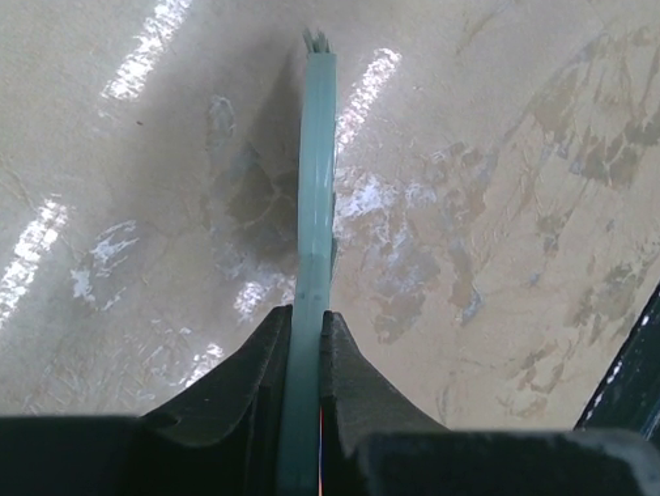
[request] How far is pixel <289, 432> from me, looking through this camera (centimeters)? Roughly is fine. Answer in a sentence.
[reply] That's 10 cm.
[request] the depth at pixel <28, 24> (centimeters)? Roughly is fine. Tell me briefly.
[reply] Around 21 cm.
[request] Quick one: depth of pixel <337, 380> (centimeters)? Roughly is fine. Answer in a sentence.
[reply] It's about 9 cm away.
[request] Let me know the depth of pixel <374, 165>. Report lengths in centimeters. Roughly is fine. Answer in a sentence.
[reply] Pixel <374, 165> sits about 28 cm away.
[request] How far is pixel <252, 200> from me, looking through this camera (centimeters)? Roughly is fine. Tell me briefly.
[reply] Maybe 26 cm.
